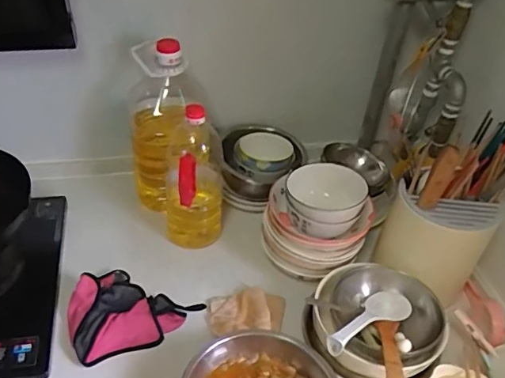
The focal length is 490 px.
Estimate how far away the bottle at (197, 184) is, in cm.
90.5
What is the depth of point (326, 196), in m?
0.815
